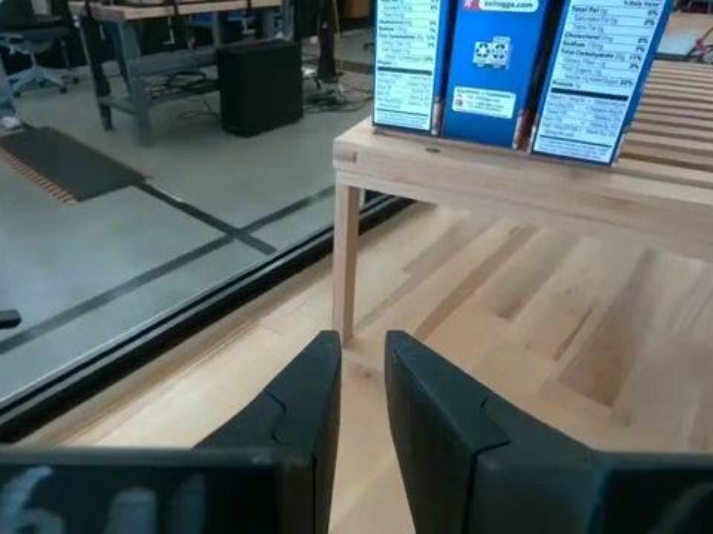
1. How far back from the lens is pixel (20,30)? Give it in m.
About 3.87 metres
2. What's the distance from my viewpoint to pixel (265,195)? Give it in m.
About 2.63 metres
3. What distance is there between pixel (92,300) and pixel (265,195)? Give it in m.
About 1.12 metres
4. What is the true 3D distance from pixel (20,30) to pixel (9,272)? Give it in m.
About 3.15 metres
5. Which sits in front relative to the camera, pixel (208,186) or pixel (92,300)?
Pixel (92,300)
